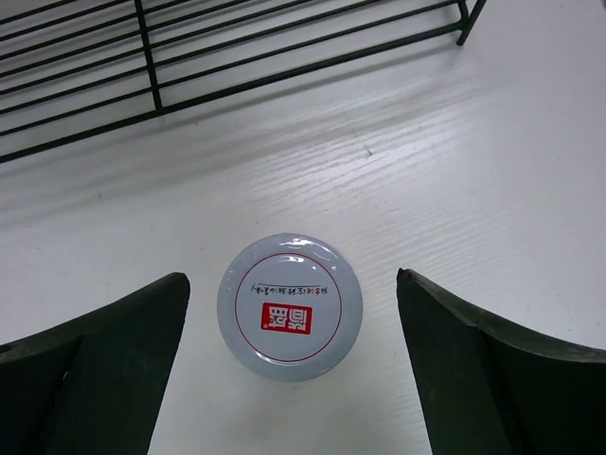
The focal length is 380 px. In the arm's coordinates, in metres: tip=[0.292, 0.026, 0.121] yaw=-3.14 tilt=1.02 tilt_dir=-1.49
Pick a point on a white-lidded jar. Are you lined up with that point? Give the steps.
White-lidded jar: at (290, 306)
Going straight down, the gripper lands at: (293, 278)
Gap right in the image ≈ -0.002 m
Gap up in the image ≈ -0.011 m
Image right, in the arm's axes = (cos(yaw), sin(yaw)) = (cos(-3.14), sin(-3.14)) = (-1.000, -0.002)
Image up, in the arm's axes = (-sin(yaw), cos(yaw)) = (0.002, -1.000)
Move = gap right × image right + gap up × image up = -0.002 × (-1.000, -0.002) + (-0.011) × (0.002, -1.000) = (0.002, 0.011) m
New position = tip + move = (0.292, 0.026) + (0.002, 0.011) = (0.294, 0.037) m
Distance to move = √(0.002² + 0.011²) = 0.011 m
Lined up (within 0.02 m)? 0.011 < 0.02, so yes
